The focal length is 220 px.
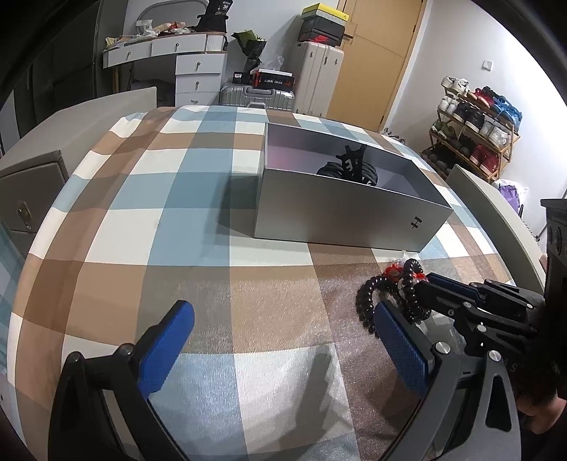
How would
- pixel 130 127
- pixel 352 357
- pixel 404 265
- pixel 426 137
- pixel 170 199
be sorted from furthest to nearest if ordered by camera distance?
pixel 426 137 → pixel 130 127 → pixel 170 199 → pixel 404 265 → pixel 352 357

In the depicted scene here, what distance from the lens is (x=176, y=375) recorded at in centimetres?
9.5

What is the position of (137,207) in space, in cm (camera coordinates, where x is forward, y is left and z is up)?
(16.9, 13.7, 3.3)

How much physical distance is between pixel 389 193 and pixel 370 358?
0.385 ft

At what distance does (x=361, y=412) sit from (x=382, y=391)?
0.070ft

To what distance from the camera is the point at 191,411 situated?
0.273ft

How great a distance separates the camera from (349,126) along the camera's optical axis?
1.552ft

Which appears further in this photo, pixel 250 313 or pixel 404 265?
pixel 404 265

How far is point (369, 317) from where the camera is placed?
143mm

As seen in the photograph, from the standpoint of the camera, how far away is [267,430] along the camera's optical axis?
0.279ft

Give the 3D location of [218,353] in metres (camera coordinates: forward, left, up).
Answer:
(0.110, 0.038, -0.064)

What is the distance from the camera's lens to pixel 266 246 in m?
0.170

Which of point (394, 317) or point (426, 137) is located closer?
point (394, 317)

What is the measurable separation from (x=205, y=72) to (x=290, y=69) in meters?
0.693

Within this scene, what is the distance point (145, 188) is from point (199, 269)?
0.397 feet

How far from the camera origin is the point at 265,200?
0.145m

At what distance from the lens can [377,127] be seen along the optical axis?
2.061 meters

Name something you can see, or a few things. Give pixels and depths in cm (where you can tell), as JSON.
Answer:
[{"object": "grey box", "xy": [340, 220], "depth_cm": 16.4}, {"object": "bracelets", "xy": [369, 301]}, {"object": "shoe rack", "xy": [475, 124]}, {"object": "tablecloth", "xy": [177, 213], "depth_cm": 17.4}]
